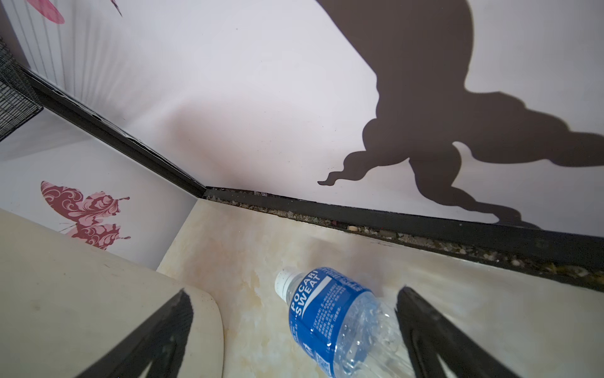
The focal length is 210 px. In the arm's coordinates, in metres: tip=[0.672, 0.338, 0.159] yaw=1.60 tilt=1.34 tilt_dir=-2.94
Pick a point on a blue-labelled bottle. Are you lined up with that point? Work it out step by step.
Blue-labelled bottle: pixel (344, 329)
Where the gripper would land, going straight down: (389, 351)
Error right in the picture ≈ -0.011 m
Error up in the picture ≈ 0.005 m
Picture right, in the arm's axes = (cos(yaw), sin(yaw)) = (cos(1.60), sin(1.60)) = (-0.029, 1.000)
Picture up, in the arm's axes = (-sin(yaw), cos(yaw)) = (-1.000, -0.029)
Move = error right × picture right + error up × picture up = -0.011 × (-0.029, 1.000) + 0.005 × (-1.000, -0.029) = (-0.005, -0.011) m
New position = tip + move = (0.672, 0.338) + (-0.005, -0.011) = (0.667, 0.327) m
Length of the move = √((-0.005)² + (-0.011)²) = 0.012 m
Lined up (within 0.02 m)? 0.012 < 0.02, so yes
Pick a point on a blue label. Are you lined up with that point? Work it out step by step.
Blue label: pixel (326, 294)
Where the gripper would land, going straight down: (389, 351)
Error right in the picture ≈ -0.019 m
Error up in the picture ≈ 0.027 m
Picture right, in the arm's axes = (cos(yaw), sin(yaw)) = (cos(1.60), sin(1.60)) = (-0.029, 1.000)
Picture up, in the arm's axes = (-sin(yaw), cos(yaw)) = (-1.000, -0.029)
Move = error right × picture right + error up × picture up = -0.019 × (-0.029, 1.000) + 0.027 × (-1.000, -0.029) = (-0.026, -0.020) m
New position = tip + move = (0.672, 0.338) + (-0.026, -0.020) = (0.646, 0.318) m
Length of the move = √((-0.026)² + (-0.020)²) = 0.033 m
Lined up (within 0.02 m)? 0.033 ≥ 0.02, so no
